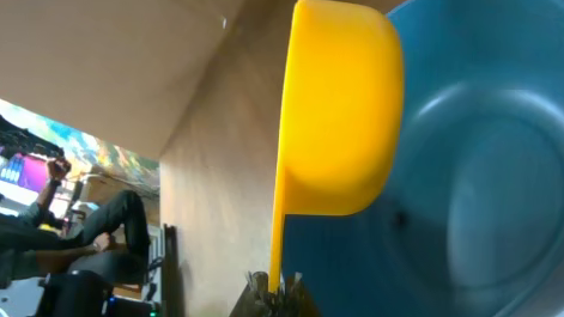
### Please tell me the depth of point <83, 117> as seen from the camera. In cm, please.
~93.3 centimeters

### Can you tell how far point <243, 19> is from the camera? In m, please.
~0.833 meters

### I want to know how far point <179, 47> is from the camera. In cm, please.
~90.9 centimeters

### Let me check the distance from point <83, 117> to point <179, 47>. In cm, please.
~29.0 centimeters

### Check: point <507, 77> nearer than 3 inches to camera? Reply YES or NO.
NO

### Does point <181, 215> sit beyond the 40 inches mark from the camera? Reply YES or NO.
NO

